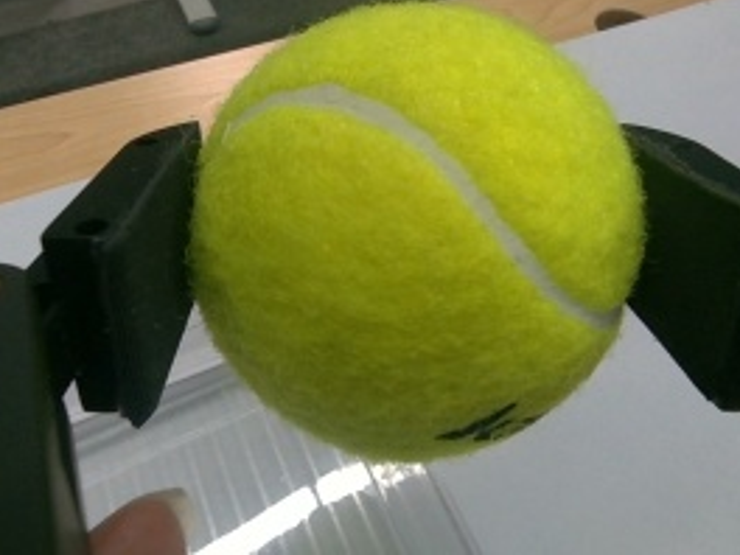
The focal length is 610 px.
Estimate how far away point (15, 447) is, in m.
0.05
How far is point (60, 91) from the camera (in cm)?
132.4
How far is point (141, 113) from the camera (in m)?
0.38
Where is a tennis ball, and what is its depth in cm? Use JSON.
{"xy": [419, 225], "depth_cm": 7.5}
